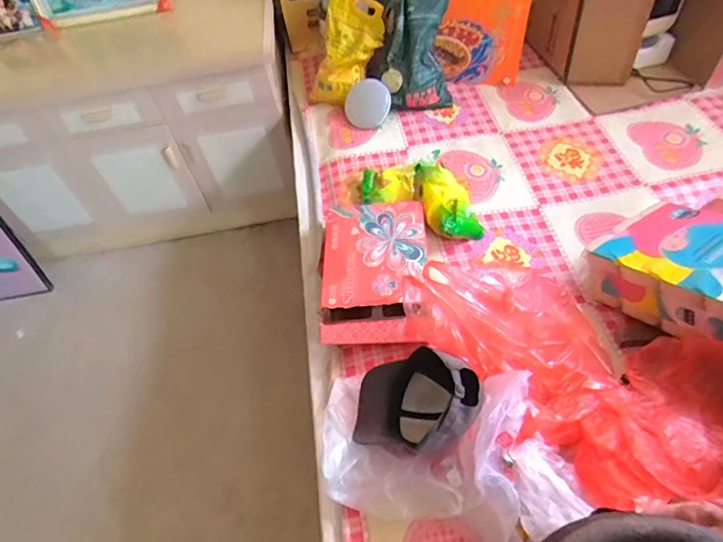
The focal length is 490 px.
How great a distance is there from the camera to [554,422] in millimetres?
785

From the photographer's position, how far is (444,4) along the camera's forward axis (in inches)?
58.27

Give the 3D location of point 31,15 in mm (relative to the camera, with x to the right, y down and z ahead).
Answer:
(-1160, -903, 1761)

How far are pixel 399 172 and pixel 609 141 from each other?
0.609 metres

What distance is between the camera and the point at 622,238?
1029mm

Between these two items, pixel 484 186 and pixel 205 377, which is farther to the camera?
pixel 205 377

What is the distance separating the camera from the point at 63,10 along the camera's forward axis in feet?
5.774

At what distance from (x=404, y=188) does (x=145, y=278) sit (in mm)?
1192

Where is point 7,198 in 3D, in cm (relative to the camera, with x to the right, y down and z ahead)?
(-127.1, -26.3, 180.1)

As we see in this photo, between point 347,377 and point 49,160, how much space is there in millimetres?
1386

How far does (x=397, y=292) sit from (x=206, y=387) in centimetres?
99.8

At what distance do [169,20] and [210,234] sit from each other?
0.796 m

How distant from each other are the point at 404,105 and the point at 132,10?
1.064 metres

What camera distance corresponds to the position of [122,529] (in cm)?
146.9

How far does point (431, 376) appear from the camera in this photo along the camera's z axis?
95.4 cm

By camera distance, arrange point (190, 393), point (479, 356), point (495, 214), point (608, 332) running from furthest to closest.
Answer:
1. point (190, 393)
2. point (495, 214)
3. point (608, 332)
4. point (479, 356)

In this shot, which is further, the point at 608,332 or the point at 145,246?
the point at 145,246

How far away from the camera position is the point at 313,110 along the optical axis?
5.389 feet

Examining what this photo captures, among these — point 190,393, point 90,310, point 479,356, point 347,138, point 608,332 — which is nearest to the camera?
point 479,356

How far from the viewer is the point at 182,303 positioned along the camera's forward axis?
1.878 m

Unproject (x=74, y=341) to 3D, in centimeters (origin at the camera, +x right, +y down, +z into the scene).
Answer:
(-105.8, 26.0, 184.0)

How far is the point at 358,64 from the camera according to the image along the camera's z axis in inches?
61.61

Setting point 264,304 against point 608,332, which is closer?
point 608,332
